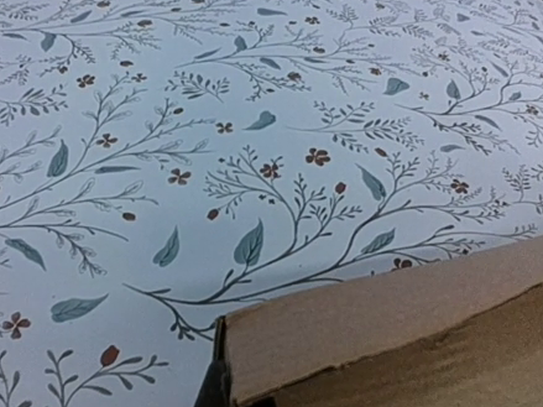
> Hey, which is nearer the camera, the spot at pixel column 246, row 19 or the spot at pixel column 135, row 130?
The spot at pixel column 135, row 130 is nearer the lens.
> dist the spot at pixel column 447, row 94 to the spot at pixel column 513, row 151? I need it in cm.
Around 8.0 centimetres, point to point.
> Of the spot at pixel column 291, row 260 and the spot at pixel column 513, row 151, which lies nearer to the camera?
Going with the spot at pixel column 291, row 260.
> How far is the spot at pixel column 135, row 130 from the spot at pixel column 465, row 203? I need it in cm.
My estimate is 23.5 centimetres.
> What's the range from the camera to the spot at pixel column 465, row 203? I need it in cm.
About 27.0 centimetres.
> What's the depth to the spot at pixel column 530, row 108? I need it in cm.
35.7 centimetres from the camera.
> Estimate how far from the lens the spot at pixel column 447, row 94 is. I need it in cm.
The depth is 35.0 centimetres.
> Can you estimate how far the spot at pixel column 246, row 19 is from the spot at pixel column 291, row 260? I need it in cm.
Roughly 27.4 centimetres.
